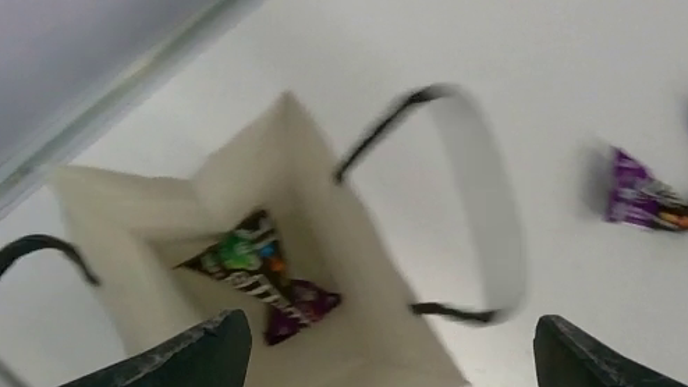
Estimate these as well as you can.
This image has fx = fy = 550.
Prompt: remaining fingertip advance to the bag seen at (358,369)? Use cm. Leave out the unit.
Response: 11.0

Prompt: To center the gripper on the bag seen at (358,369), go left or right?
Response: left

